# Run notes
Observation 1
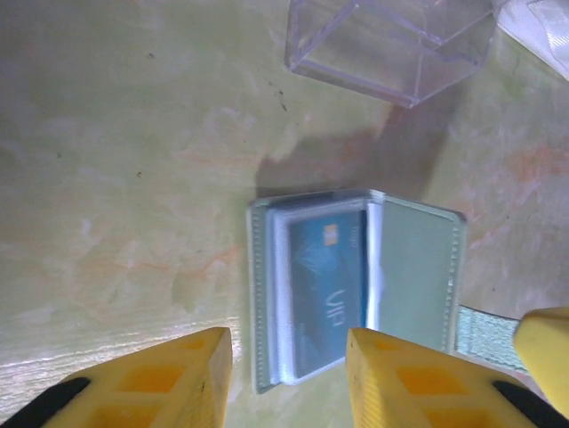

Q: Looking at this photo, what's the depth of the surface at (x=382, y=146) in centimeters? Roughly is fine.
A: 22 centimetres.
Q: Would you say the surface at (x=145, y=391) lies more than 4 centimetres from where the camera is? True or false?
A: True.
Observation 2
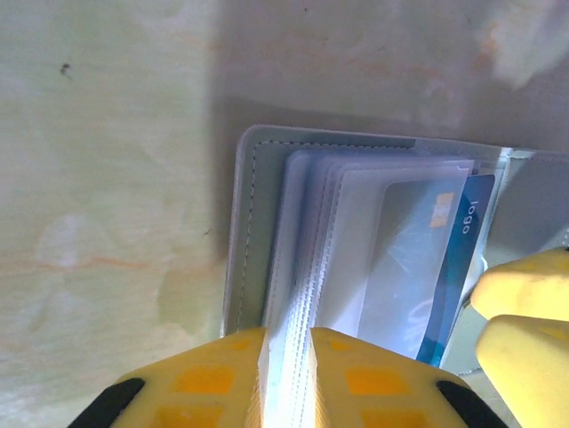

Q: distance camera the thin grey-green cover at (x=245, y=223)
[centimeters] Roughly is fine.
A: 9 centimetres.
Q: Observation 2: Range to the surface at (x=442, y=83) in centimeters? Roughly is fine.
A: 11 centimetres.
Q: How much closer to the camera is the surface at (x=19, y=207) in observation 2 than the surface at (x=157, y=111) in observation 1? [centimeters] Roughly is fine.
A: 8 centimetres.
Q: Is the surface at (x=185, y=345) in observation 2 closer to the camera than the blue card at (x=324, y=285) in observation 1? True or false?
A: True.
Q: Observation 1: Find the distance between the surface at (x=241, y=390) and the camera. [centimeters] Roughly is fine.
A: 19 centimetres.
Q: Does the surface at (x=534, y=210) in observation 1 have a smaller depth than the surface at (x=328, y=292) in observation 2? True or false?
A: False.
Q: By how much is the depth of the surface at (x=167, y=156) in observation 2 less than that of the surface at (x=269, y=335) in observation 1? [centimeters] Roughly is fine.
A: 10 centimetres.
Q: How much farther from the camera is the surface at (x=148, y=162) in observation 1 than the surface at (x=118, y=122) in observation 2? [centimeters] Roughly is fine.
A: 8 centimetres.
